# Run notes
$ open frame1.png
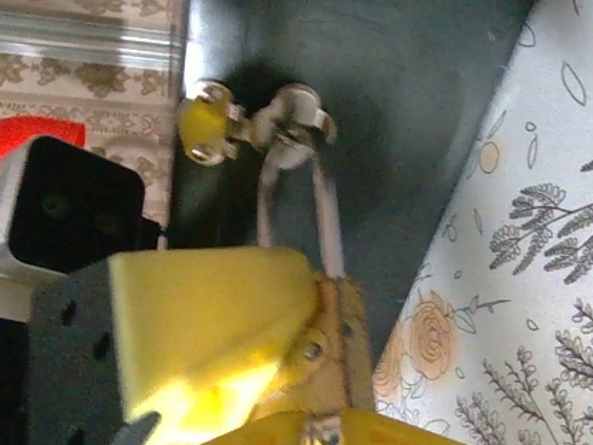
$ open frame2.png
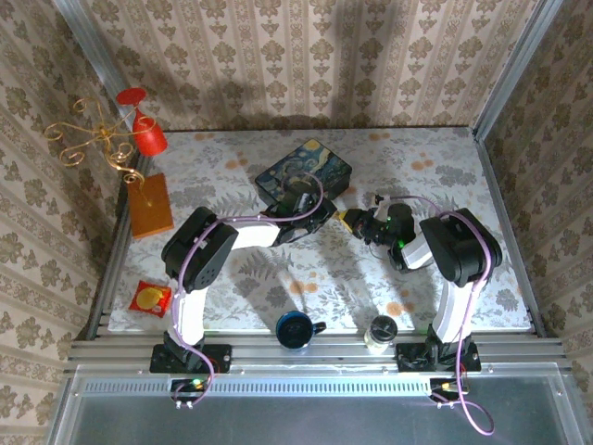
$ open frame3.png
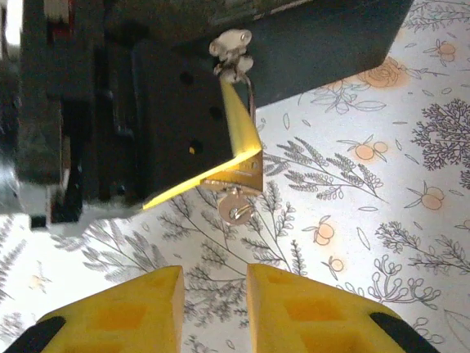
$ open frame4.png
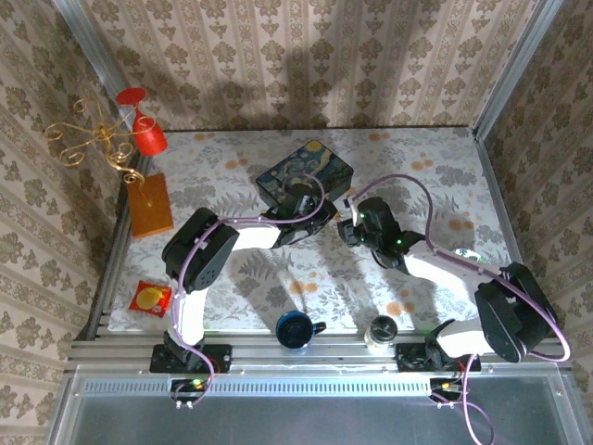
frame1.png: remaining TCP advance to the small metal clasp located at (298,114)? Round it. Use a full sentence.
The remaining forward travel before the fingers are even with the small metal clasp located at (298,114) is 6cm.
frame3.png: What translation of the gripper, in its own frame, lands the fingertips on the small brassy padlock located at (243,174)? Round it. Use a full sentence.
I can touch the small brassy padlock located at (243,174) with my fingertips by moving 1cm right, 0cm up and 6cm forward.
